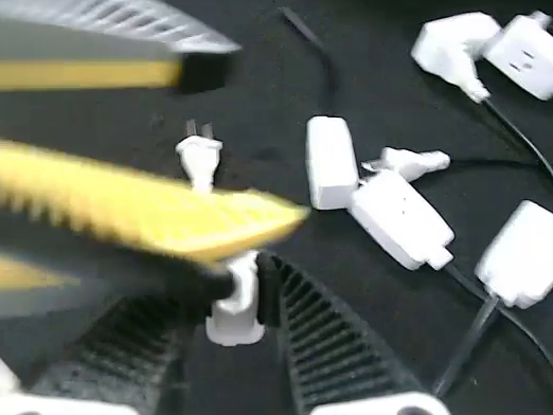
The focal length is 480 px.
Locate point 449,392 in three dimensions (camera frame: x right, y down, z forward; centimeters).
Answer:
(7.9, 8.5, 22.9)

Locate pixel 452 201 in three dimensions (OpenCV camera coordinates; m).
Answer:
(0.099, -0.003, 0.274)

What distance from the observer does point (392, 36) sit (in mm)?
335

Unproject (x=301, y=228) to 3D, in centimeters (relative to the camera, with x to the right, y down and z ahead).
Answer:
(1.4, 1.1, 26.9)

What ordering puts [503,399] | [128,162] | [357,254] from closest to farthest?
1. [503,399]
2. [357,254]
3. [128,162]

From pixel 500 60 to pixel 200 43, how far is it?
10.26 inches

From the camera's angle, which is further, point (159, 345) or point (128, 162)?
point (128, 162)

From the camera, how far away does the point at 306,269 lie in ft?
0.846

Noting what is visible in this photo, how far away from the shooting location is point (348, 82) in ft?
1.041

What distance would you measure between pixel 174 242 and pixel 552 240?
0.773 ft

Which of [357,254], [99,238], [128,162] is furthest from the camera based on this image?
[128,162]

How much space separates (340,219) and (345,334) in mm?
177

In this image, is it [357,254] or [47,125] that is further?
[47,125]

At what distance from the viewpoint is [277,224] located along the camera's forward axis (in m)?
0.100

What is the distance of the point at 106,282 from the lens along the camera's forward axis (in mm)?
79

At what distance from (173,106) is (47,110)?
0.084 metres

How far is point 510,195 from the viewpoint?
27.6 centimetres

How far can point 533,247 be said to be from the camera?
0.839ft

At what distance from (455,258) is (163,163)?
0.571ft

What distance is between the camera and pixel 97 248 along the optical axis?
78 mm

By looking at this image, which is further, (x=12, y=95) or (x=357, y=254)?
(x=12, y=95)

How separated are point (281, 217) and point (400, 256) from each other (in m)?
0.166

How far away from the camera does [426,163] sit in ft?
0.923
